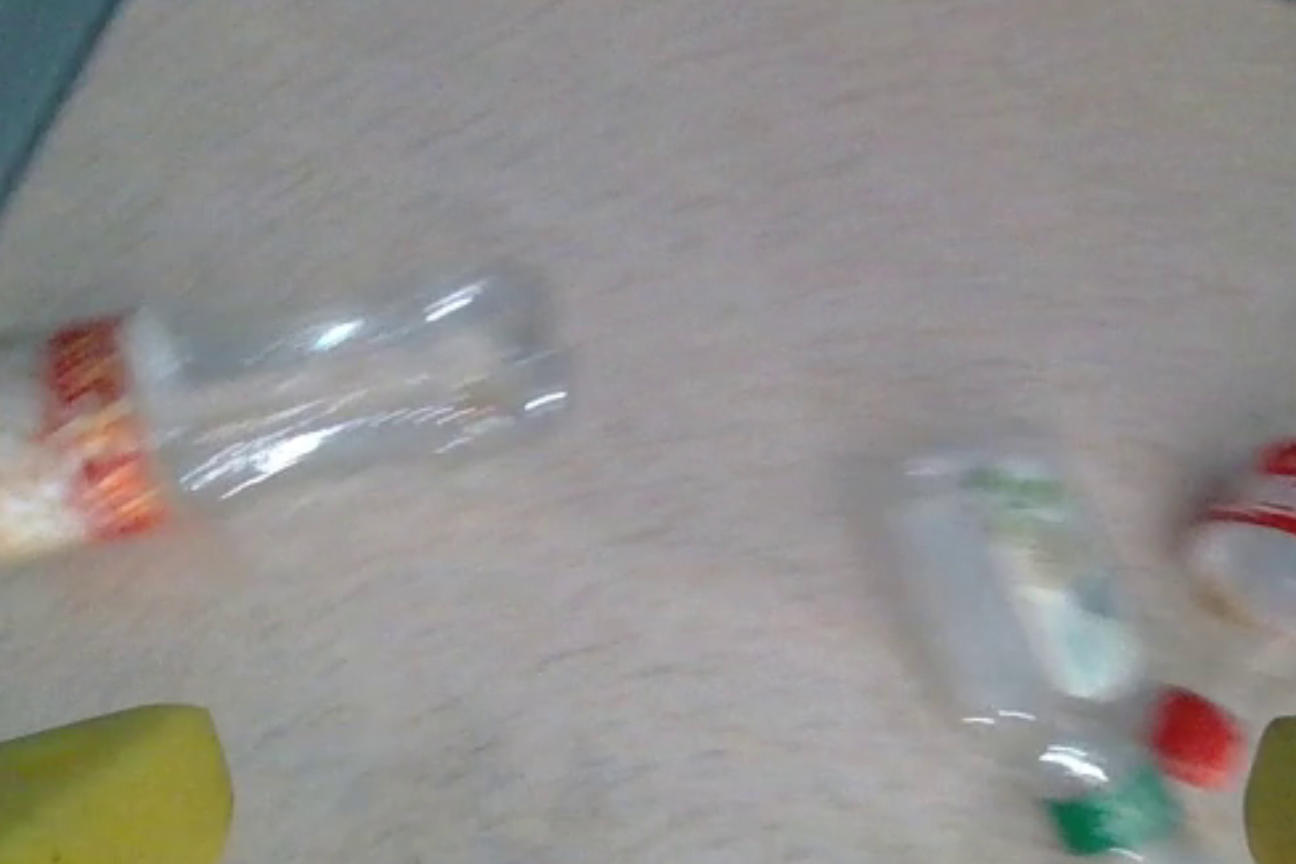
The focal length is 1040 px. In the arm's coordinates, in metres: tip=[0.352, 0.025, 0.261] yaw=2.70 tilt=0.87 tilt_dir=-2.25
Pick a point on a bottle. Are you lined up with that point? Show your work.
Bottle: at (33, 443)
Going straight down, the gripper lands at: (519, 777)
Offset right in the image ≈ -0.134 m
Offset up in the image ≈ 0.078 m
Image right, in the arm's axes = (cos(yaw), sin(yaw)) = (cos(2.70), sin(2.70)) = (-0.904, 0.427)
Image up, in the arm's axes = (-sin(yaw), cos(yaw)) = (-0.427, -0.904)
Move = offset right × image right + offset up × image up = -0.134 × (-0.904, 0.427) + 0.078 × (-0.427, -0.904) = (0.088, -0.128) m
Goal = tip + move = (0.352, 0.025) + (0.088, -0.128) = (0.440, -0.103) m
Length of the move = √(0.088² + (-0.128)²) = 0.155 m
Lined up (within 0.02 m)? 0.155 ≥ 0.02, so no
